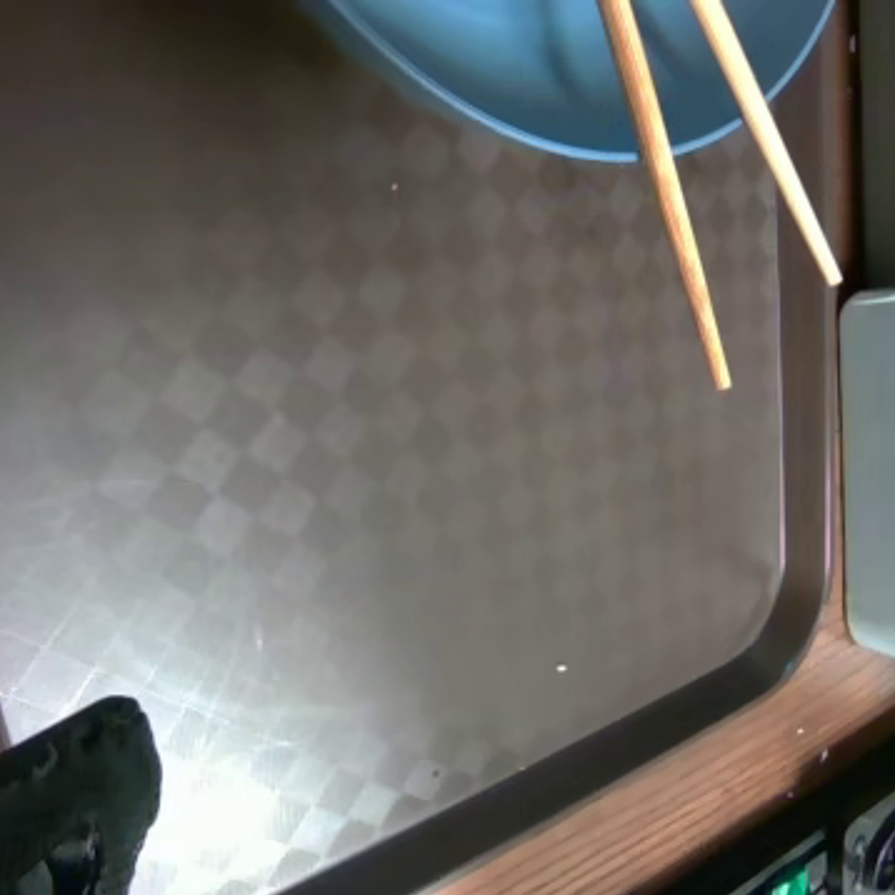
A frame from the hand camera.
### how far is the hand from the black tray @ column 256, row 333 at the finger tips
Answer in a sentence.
The straight-line distance between the gripper tips and the black tray is 141 millimeters.

